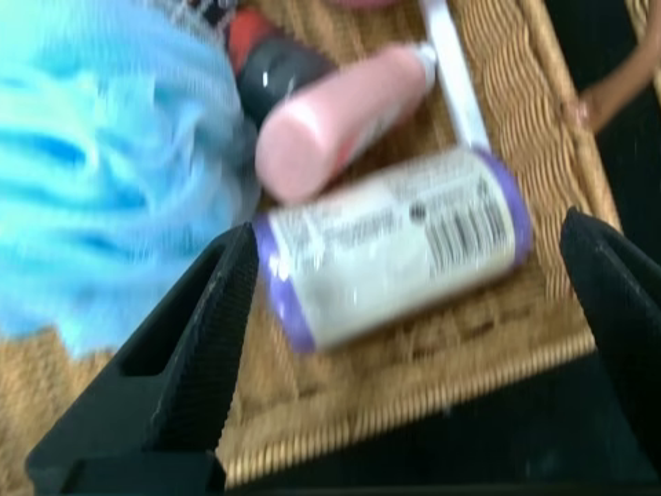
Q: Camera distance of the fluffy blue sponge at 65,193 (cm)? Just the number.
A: 12.6
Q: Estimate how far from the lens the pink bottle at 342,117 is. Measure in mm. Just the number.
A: 183
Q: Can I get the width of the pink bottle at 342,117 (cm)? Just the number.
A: 3.6
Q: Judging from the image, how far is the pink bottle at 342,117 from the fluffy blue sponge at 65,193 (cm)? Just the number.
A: 10.2
